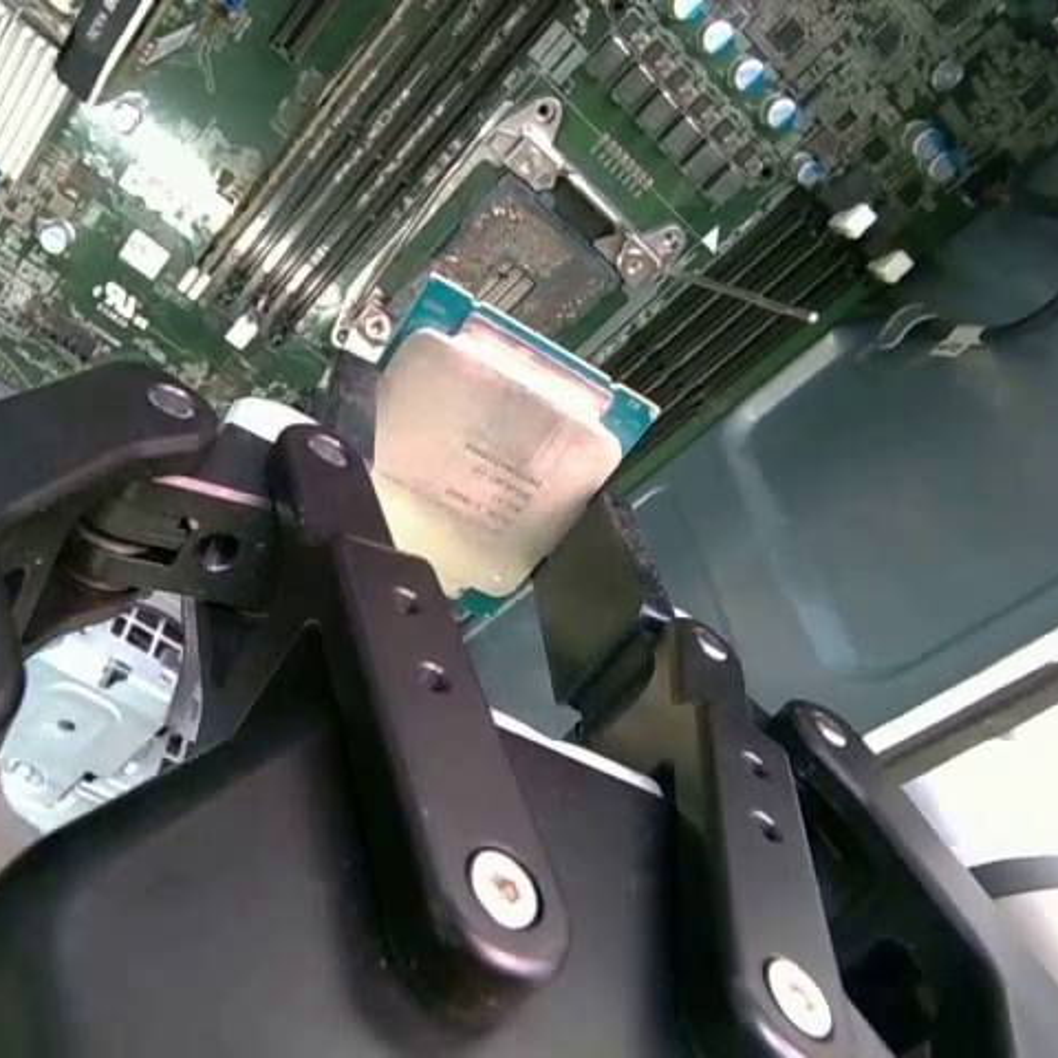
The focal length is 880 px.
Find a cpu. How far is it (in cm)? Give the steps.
Pixel: (499, 439)
Opposite edges: (375, 392), (576, 514)
Span in pixels = √((576 - 375)² + (514 - 392)²) = 235 px
True span ≈ 4.1 cm
Depth = focal length · true span / span in pixels = 880 · 4.1 / 235 = 15.4 cm
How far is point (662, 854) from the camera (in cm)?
8.4
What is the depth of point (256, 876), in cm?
6.1
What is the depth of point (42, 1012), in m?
0.05
